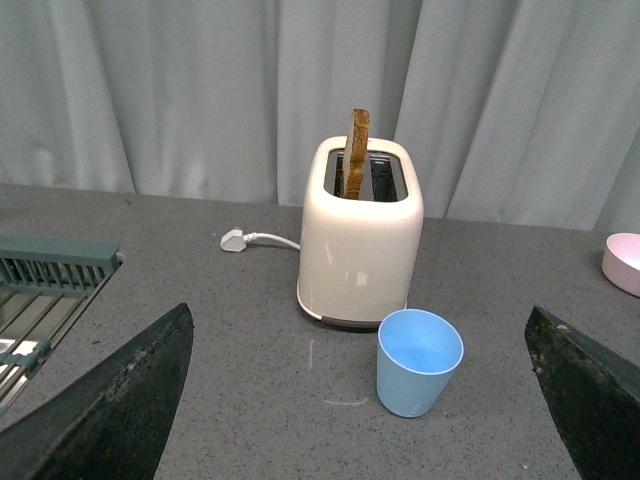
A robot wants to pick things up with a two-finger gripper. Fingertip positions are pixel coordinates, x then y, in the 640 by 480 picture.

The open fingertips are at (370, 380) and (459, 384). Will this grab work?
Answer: Yes

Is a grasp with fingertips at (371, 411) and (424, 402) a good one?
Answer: No

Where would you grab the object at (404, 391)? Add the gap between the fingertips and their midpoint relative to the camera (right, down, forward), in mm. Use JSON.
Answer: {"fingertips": [[363, 366], [457, 398]], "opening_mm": 86, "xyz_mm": [81, 123, 358]}

